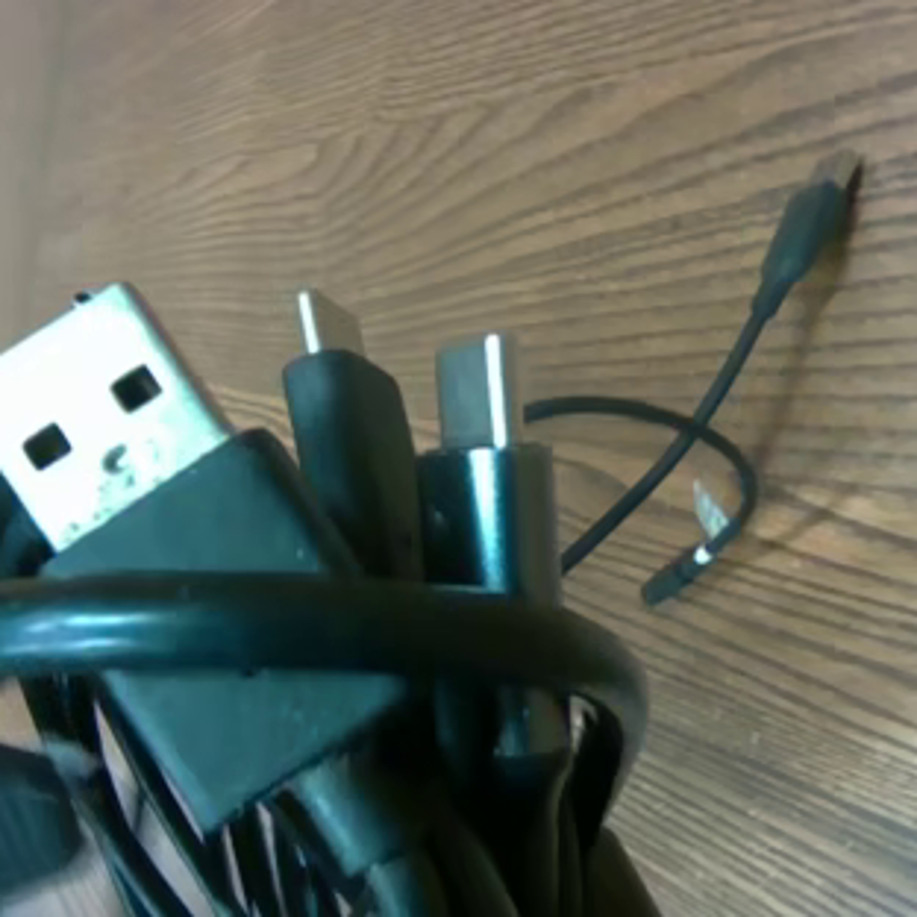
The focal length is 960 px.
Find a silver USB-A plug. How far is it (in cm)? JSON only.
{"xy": [86, 407], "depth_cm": 8.6}
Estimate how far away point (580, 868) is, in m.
0.080
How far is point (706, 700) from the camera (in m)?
0.264
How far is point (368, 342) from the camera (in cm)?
40.4
